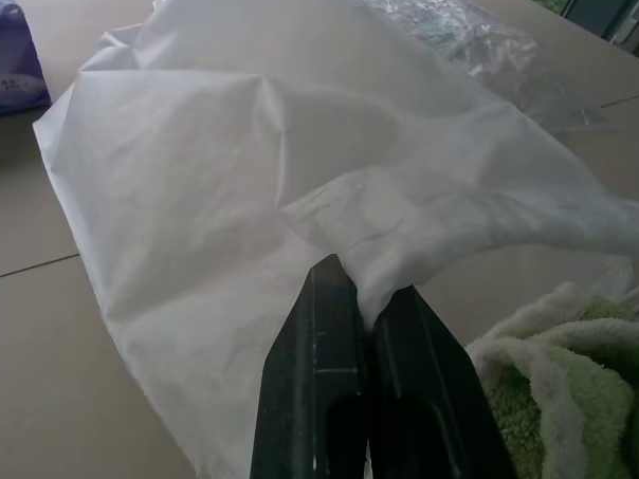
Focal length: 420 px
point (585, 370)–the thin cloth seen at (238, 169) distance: 11 cm
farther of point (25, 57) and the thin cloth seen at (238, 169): point (25, 57)
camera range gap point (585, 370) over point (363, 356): 3 cm
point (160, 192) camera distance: 15 cm
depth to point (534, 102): 35 cm
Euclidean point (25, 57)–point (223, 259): 26 cm
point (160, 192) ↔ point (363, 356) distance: 11 cm
